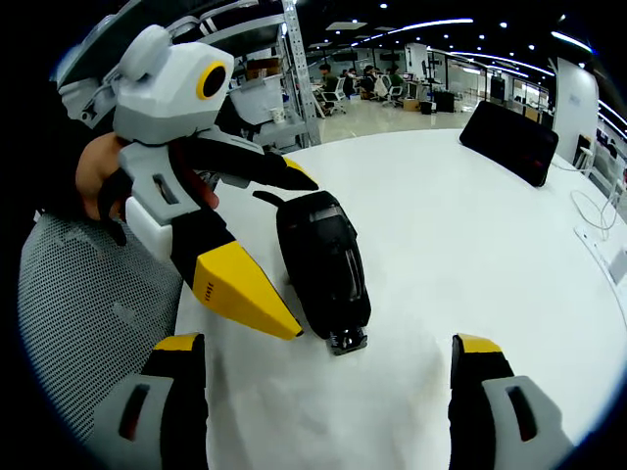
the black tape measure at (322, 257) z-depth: 109 millimetres.
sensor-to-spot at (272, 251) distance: 223 millimetres.
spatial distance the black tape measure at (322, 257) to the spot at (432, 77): 5813 millimetres.
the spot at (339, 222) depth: 113 millimetres.
